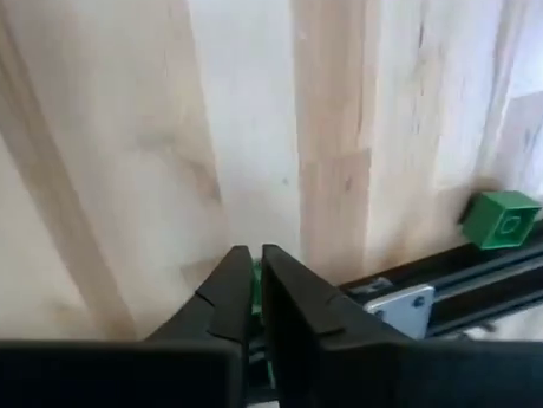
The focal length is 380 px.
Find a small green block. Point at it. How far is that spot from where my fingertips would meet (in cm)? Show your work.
Where the fingertips would meet: pixel (253, 261), depth ≈ 10.9 cm
Small green block: pixel (498, 222), depth ≈ 22.4 cm
Ahead = object depth - fingertip depth = 22.4 - 10.9 = 11.5 cm
Right of the fingertips ≈ 15.7 cm
Down from the fingertips ≈ -0.3 cm
Distance = √(ahead² + right² + down²) = √(11.5² + 15.7² + (-0.3)²) = 19.5 cm
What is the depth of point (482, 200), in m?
0.231
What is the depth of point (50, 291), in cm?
19.3
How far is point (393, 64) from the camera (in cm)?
17.4
